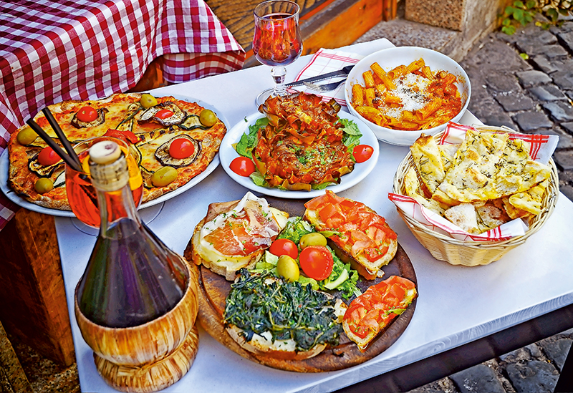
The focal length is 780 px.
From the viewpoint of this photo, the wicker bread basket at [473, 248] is 97.8 cm away.
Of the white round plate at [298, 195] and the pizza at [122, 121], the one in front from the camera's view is the white round plate.
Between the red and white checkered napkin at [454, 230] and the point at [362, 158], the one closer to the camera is the red and white checkered napkin at [454, 230].
